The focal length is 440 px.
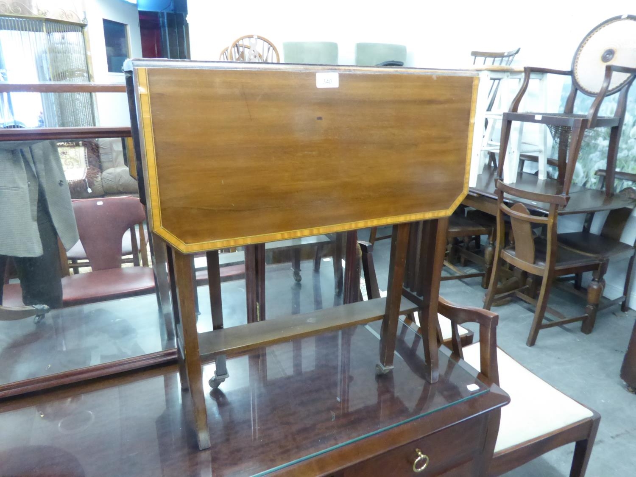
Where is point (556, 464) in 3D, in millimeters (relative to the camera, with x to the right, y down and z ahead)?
(833, 790, 1529)

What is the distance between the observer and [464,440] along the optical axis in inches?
42.4

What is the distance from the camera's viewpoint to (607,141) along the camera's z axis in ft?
8.47

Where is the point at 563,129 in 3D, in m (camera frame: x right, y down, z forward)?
(1.51, -0.67, 2.68)

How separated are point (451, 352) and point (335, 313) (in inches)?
15.6

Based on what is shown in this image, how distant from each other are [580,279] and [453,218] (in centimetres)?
84

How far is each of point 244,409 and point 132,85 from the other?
74 cm

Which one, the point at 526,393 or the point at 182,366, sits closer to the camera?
the point at 182,366

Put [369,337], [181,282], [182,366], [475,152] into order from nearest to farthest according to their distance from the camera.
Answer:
[181,282], [182,366], [369,337], [475,152]

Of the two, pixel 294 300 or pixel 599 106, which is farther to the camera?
pixel 599 106

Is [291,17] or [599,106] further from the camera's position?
[291,17]

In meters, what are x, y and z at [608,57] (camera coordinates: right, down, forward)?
(1.58, -0.98, 2.38)

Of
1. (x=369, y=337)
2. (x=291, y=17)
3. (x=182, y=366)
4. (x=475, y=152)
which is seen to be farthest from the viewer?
(x=291, y=17)

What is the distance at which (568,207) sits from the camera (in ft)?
7.11

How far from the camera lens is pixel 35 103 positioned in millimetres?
1370

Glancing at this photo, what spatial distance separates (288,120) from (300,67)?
3.6 inches

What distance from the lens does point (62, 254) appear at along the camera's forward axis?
1079 mm

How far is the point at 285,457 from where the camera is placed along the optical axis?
2.92 ft

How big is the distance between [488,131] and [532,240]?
116 cm

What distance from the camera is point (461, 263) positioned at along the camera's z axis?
10.7ft

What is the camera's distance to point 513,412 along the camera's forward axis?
1308 millimetres

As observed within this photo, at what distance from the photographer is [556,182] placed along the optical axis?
272cm

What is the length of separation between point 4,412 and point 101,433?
246 mm
